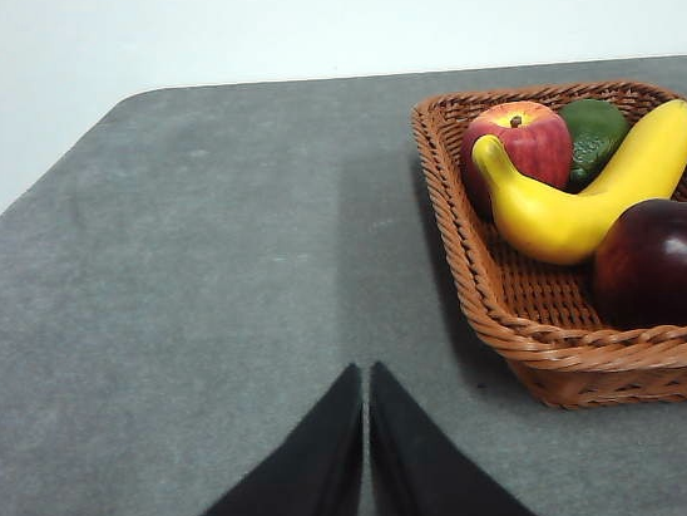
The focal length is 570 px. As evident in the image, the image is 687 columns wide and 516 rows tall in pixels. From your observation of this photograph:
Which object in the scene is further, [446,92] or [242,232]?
[446,92]

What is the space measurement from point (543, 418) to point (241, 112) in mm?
484

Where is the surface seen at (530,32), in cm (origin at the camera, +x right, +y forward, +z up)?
(22.6, 67.6, 27.3)

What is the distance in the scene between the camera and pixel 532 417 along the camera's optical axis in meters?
0.258

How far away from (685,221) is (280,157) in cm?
34.8

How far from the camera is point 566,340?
0.210 m

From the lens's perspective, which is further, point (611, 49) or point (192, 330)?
point (611, 49)

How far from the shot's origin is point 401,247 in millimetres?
380

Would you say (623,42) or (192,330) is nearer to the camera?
(192,330)

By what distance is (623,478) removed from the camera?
229mm

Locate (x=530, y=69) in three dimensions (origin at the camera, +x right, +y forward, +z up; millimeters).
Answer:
(229, 683, 230)

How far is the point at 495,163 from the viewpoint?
284 millimetres

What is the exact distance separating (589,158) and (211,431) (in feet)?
0.924

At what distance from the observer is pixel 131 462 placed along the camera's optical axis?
25.7cm

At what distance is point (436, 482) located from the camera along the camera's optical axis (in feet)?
0.254

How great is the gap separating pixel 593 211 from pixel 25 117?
0.694 meters

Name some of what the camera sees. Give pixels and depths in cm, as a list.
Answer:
- wicker basket (583, 357): 20.7 cm
- banana (583, 198): 30.7 cm
- plum (667, 263): 24.8 cm

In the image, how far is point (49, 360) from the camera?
1.036ft
